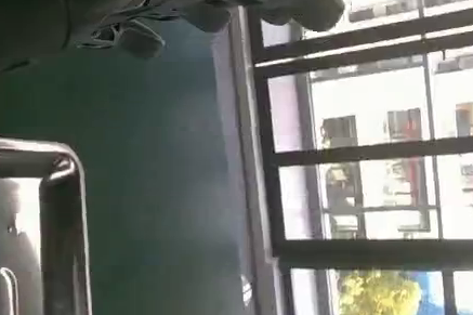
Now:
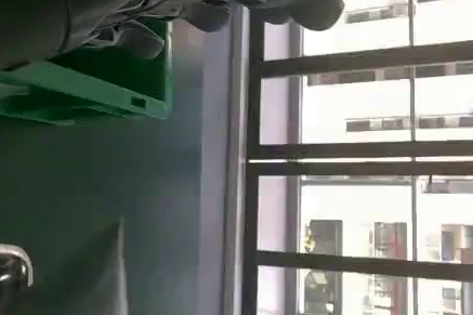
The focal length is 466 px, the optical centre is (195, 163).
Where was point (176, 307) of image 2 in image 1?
[212, 208]
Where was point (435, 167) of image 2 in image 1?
[446, 41]
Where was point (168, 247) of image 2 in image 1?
[195, 150]
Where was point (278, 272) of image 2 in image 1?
[298, 173]
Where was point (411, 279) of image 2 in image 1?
[429, 161]
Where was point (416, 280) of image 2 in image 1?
[434, 162]
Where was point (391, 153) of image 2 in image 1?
[398, 34]
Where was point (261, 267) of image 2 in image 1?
[281, 170]
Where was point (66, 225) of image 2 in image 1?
[97, 135]
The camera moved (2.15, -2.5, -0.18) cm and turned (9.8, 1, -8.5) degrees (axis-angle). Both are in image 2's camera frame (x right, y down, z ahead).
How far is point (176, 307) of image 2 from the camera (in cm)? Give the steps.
Match in image 1: (212, 208)
Lens distortion: small
With the camera's turn undone = (212, 208) rotated by (-9.8, -1, 8.5) degrees = (191, 292)
Disparity in x = 191 - 176 = 15 px
Pixels from centre = 191 - 195 = -4 px
Depth = (focal length × move right - pixels from centre × move ahead) / disparity = (466 × 2.15 - (-4) × (-0.18)) / 15 = (1001.9 - 0.72) / 15 = 1001.18 / 15 = 66.7 cm
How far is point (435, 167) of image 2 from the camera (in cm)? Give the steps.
Match in image 1: (446, 41)
Lens distortion: small
With the camera's turn undone = (446, 41) rotated by (-9.8, -1, 8.5) degrees = (439, 160)
Disparity in y = 160 - 167 = -7 px, too small to triangulate
Depth by eye ≈ 246.4 cm
